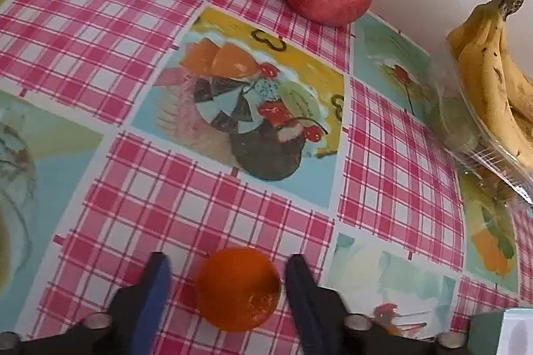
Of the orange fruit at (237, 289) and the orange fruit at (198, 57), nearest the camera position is the orange fruit at (237, 289).
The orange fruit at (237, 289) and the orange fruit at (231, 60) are 0.135 m apart.
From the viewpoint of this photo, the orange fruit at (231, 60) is 0.188 m away.
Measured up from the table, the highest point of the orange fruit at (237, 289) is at 0.028 m.
